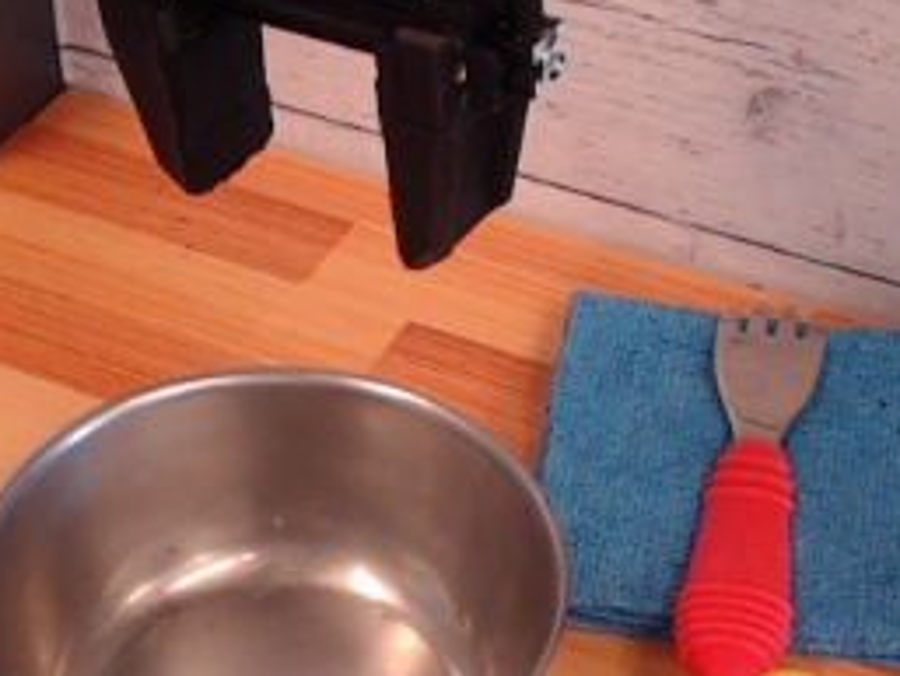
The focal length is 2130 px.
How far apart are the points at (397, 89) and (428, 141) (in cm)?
1.0
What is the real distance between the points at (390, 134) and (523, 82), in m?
0.026
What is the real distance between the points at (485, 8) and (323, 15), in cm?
3.4
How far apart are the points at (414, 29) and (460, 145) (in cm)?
2.2
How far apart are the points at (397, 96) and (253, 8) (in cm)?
3.9
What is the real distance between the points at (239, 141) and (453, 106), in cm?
7.6
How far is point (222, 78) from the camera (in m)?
0.408
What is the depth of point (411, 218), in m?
0.377
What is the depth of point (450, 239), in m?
0.377
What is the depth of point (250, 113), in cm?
41.9
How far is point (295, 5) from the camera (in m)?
0.373
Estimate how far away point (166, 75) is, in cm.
39.4
